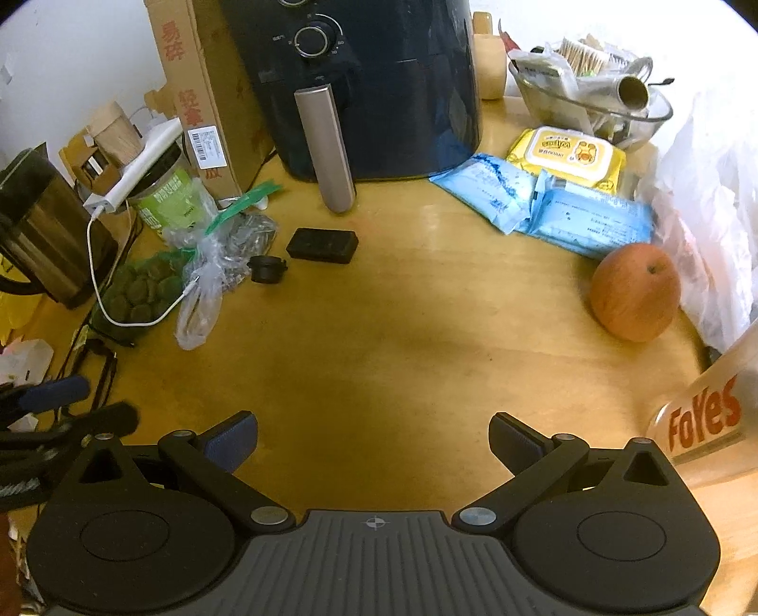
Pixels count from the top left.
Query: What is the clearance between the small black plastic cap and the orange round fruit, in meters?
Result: 0.27 meters
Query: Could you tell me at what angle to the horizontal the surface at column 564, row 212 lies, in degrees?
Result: 19 degrees
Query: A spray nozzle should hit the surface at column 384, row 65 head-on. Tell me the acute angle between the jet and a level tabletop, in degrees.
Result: 0 degrees
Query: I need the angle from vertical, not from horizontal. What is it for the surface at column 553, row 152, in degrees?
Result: 68 degrees
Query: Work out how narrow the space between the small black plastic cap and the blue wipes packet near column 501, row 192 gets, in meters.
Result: 0.18 meters
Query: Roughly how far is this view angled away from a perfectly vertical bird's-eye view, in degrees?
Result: 35 degrees
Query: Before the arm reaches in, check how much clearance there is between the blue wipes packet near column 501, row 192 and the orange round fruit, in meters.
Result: 0.09 meters
